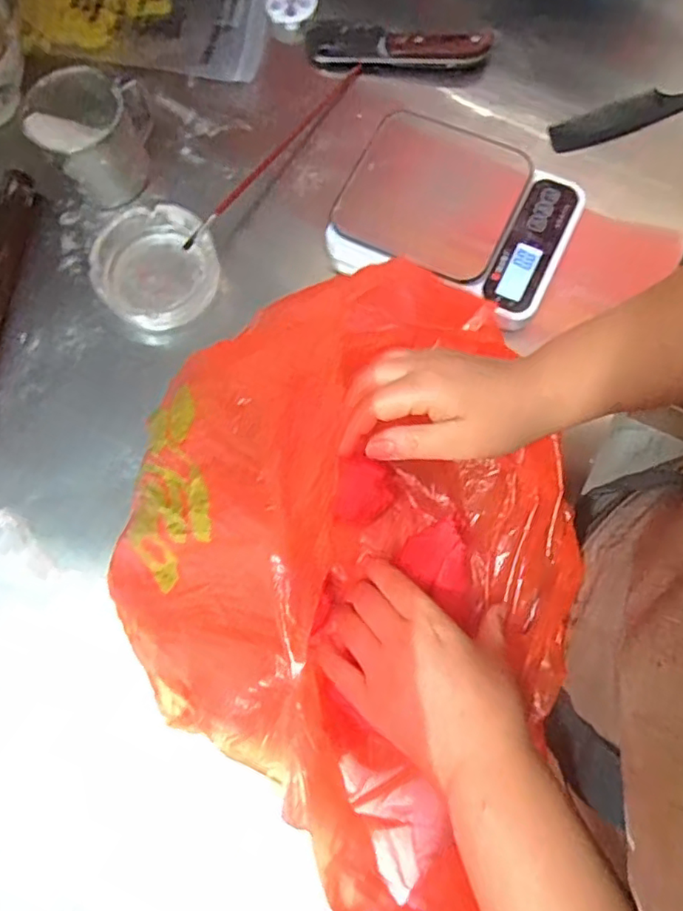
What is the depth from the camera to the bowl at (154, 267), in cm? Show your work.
Opposite edges: (89, 267), (220, 267)
Physical size across the line of sight ≈ 11.3 cm
Apparent size = 220 − 89 = 131 px
Focal length ≈ 570 px
Depth = focal length × physical size / apparent size = 570 × 11.3 / 131 = 49.2 cm
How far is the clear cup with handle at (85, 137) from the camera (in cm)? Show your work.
Opposite edges: (96, 67), (96, 206)
Physical size across the line of sight ≈ 12.0 cm
Apparent size = 206 − 67 = 139 px
Depth = focal length × physical size / apparent size = 570 × 12.0 / 139 = 49.2 cm
